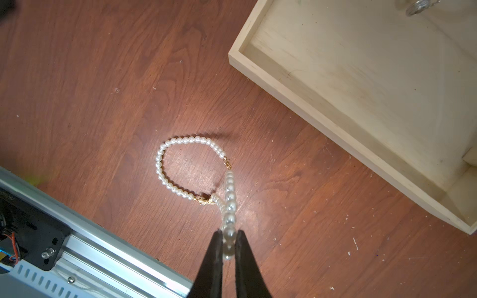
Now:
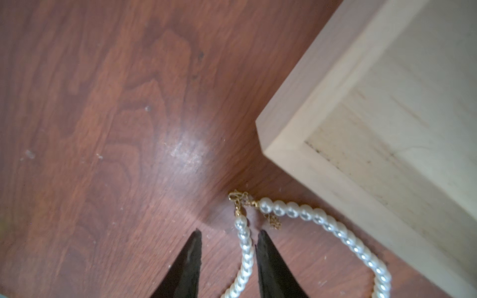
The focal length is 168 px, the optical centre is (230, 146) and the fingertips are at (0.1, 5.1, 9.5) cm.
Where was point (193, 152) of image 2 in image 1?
[201, 82]
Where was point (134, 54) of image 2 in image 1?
[177, 37]
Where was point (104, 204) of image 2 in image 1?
[153, 117]
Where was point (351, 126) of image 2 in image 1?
[269, 62]
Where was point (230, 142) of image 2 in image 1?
[219, 75]
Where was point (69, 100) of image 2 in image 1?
[144, 59]
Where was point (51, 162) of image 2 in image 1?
[127, 93]
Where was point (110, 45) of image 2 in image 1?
[167, 34]
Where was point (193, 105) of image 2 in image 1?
[202, 59]
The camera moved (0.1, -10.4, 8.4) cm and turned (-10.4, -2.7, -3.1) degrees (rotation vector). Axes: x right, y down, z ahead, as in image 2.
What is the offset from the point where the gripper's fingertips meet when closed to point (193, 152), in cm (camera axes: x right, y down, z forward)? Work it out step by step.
In image 1: (201, 82)
Lens distortion: small, but non-square pixels can throw off triangulation
Estimated depth: about 9.0 cm
Right of the camera = (x - centre x) * depth / focal length = (193 - 230) * 9.0 / 168 = -2.0 cm
Down from the camera = (y - centre y) * depth / focal length = (152 - 146) * 9.0 / 168 = 0.3 cm
Offset = (right, down, depth) - fingertips = (-2.0, 0.3, 9.0) - (0.1, 5.1, 9.5) = (-2.1, -4.8, -0.5) cm
Would closing now pinch that exact spot? no
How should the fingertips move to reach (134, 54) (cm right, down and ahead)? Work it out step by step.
In image 1: (177, 37)
Lens distortion: small, but non-square pixels can throw off triangulation
Estimated depth: about 7.6 cm
Right of the camera: about -4.3 cm
Down from the camera: about -3.9 cm
Offset = (right, down, depth) - fingertips = (-4.3, -3.9, 7.6) - (0.1, 5.1, 9.5) = (-4.4, -9.0, -1.9) cm
Would closing now pinch that exact spot? no
